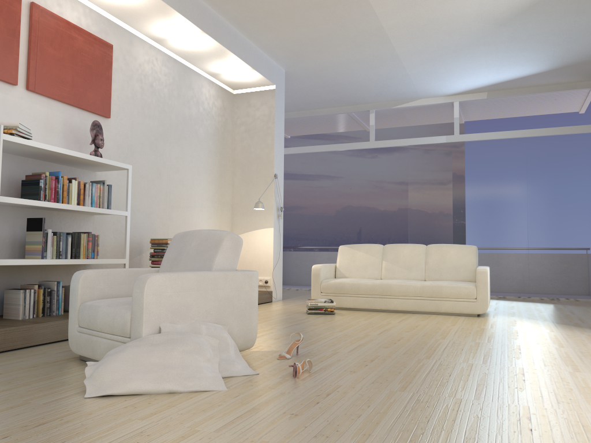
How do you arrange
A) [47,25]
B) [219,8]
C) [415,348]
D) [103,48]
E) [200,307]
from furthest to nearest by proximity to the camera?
1. [219,8]
2. [103,48]
3. [47,25]
4. [415,348]
5. [200,307]

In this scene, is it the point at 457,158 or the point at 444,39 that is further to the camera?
the point at 457,158

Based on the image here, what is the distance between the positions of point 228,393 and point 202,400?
163 millimetres

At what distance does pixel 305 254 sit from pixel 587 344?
7.50 metres

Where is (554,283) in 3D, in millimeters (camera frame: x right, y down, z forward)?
(4260, 1019, 8404)

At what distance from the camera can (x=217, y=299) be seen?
124 inches

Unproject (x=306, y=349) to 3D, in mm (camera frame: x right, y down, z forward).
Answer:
(82, 934, 3738)

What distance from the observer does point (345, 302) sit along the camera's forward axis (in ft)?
21.2

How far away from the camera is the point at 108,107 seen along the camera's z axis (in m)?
5.38

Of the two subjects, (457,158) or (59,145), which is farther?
(457,158)

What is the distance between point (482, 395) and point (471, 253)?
425 cm

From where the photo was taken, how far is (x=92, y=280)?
3.36 metres

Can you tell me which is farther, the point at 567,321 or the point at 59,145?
the point at 567,321

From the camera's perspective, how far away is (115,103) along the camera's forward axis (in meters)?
5.53

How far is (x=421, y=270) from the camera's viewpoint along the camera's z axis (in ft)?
21.9

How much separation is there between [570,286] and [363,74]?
189 inches

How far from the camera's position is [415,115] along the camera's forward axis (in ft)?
33.5

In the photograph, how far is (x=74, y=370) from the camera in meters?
2.99

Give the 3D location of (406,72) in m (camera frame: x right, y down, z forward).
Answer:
(1.75, -2.35, 8.08)

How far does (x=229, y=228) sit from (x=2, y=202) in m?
3.99

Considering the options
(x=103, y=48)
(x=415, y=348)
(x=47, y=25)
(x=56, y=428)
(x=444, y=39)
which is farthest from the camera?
(x=444, y=39)

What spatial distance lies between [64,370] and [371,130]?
7.75 metres

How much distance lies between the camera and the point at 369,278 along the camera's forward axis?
6918 millimetres
